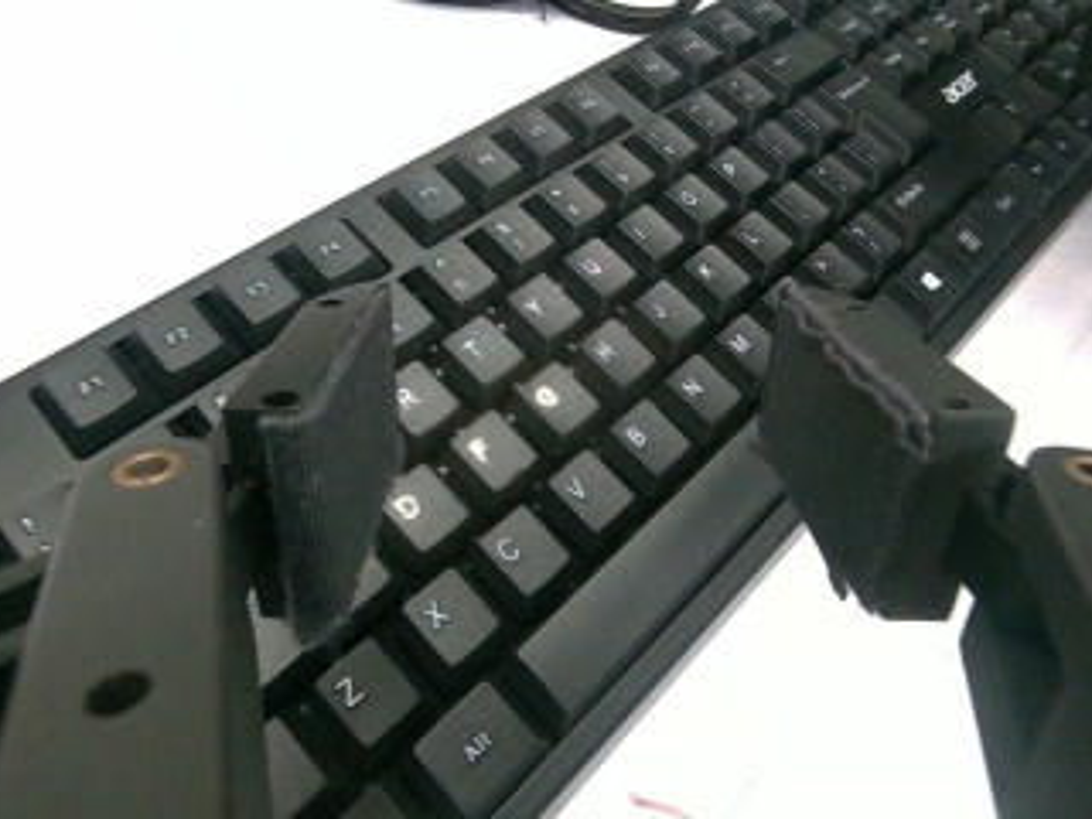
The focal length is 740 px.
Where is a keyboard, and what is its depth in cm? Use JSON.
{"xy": [854, 145], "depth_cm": 21.6}
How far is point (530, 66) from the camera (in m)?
0.243
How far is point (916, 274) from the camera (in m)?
0.197
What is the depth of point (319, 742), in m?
0.123
